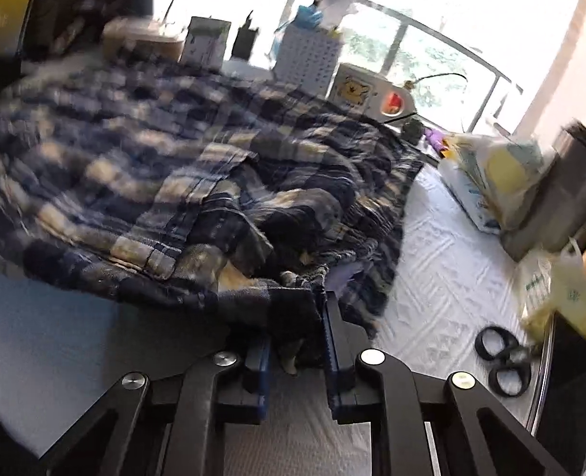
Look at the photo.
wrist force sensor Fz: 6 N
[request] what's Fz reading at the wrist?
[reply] The wrist force sensor reads 6 N on Fz.
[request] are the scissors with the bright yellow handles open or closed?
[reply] the scissor handles are black, not yellow
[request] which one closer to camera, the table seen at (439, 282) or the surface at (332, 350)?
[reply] The surface at (332, 350)
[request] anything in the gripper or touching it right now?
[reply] dark plaid fabric, at the fingertips
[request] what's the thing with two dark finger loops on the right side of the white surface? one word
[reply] scissors
